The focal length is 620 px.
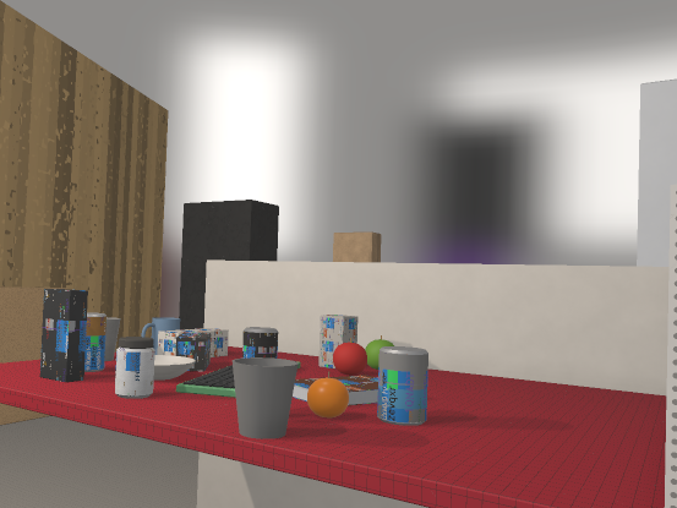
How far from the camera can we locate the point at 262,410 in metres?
0.789

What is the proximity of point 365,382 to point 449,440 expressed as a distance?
0.323 metres

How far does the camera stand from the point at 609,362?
1.403m

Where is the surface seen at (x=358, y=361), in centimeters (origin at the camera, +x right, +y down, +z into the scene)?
(4.2, 24.0, 138.1)

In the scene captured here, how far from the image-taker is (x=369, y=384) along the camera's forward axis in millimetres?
1132

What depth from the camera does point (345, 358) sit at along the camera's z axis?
4.525 feet

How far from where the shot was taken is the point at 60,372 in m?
1.123

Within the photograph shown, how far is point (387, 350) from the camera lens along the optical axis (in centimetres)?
93.9

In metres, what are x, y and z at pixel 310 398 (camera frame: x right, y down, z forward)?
(-0.043, 0.220, 0.933)

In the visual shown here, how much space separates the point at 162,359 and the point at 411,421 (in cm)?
62.3

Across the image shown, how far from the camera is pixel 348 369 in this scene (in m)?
1.382

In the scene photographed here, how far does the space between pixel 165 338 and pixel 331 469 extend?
87.9cm

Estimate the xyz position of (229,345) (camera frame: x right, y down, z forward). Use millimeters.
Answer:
(-339, 286, 1889)

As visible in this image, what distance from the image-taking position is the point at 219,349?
1.621m

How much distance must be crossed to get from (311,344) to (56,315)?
0.783m

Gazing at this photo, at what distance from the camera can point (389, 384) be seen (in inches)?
36.59

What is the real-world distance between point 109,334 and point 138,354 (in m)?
0.470
